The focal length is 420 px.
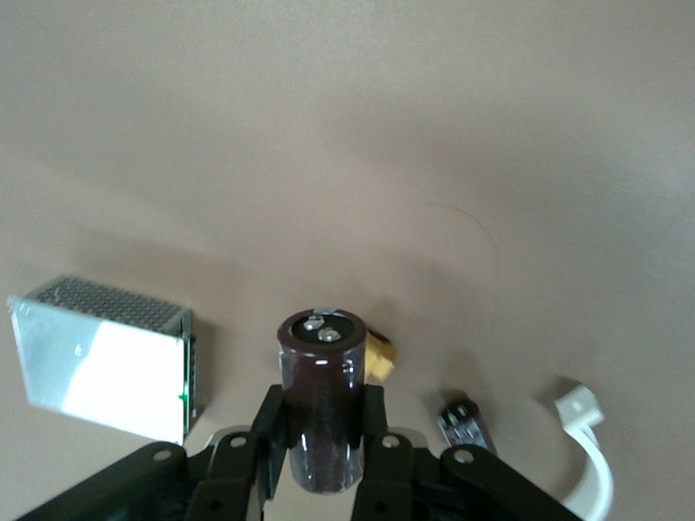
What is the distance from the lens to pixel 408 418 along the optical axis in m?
0.322

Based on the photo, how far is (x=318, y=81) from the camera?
235 millimetres

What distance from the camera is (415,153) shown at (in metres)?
0.243

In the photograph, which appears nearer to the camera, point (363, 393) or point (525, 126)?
point (363, 393)

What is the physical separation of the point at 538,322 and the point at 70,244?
33.3 cm

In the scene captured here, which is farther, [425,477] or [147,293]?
[147,293]

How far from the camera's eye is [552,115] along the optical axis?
8.84 inches

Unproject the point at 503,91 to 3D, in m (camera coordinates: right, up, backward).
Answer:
(0.081, 0.093, -0.224)

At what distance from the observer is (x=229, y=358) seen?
1.067 feet

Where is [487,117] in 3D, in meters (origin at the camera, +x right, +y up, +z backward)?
(0.075, 0.081, -0.230)

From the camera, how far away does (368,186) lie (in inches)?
10.02

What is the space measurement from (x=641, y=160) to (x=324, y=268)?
0.193 m

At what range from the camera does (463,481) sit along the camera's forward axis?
0.102 m

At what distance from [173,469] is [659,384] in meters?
0.306

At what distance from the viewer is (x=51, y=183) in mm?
287

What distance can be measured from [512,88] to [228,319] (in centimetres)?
23.8

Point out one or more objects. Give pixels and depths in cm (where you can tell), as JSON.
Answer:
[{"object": "dark electrolytic capacitor", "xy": [321, 407], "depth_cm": 13.4}, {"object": "metal mesh box", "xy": [104, 359]}, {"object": "small dark component", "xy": [467, 424], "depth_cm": 28.8}]

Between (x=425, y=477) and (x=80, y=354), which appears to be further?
(x=80, y=354)
